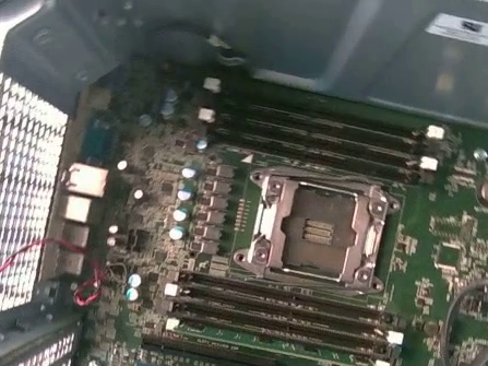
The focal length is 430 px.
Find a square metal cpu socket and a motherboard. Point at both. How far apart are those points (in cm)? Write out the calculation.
Square metal cpu socket: at (318, 227), depth ~ 29.2 cm
Motherboard: at (292, 236), depth ~ 29.0 cm
Gap across the image ~ 1.9 cm
Depth gap = 29.2 - 29.0 = 0.2 cm
Straight-line distance = sqrt(gap across the image**2 + depth gap**2) = sqrt(1.9**2 + 0.2**2) = 1.9 cm
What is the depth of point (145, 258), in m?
0.292
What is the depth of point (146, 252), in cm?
29.2
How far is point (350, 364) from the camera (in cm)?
29.1
